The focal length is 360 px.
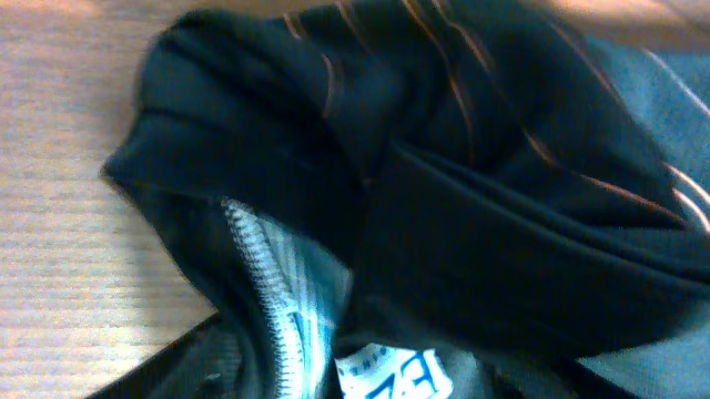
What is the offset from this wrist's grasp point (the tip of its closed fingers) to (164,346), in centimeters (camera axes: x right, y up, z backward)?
(-5.1, -0.6, -0.1)

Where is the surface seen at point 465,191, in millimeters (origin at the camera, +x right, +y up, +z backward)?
(23, 2, -77)

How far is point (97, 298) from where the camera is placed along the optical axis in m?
0.091

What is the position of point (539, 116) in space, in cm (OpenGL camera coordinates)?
(4.3, 2.0, -8.4)

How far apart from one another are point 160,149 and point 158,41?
23mm

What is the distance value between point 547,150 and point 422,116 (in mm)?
31

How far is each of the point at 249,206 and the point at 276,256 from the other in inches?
0.52

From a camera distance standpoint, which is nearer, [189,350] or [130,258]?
[189,350]

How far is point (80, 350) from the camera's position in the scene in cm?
9.4

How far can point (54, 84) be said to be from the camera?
3.02 inches

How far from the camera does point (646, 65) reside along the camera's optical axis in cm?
9.1

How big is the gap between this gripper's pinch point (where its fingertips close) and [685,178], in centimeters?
10.0

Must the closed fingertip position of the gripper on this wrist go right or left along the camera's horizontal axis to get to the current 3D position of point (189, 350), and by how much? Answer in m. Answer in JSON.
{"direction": "left", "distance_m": 0.032}

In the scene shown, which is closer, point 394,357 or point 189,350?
point 189,350

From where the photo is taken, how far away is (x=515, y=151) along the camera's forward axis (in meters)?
0.084

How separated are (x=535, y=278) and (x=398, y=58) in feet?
0.184

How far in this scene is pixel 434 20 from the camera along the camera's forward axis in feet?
0.264

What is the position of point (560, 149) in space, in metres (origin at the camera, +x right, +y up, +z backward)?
(0.048, 0.012, -0.084)

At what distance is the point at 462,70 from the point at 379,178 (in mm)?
31

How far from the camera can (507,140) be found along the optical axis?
0.275 feet

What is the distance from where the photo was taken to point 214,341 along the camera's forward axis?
0.259ft

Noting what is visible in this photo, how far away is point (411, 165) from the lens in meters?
0.079

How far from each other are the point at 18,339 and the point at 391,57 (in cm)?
11.6
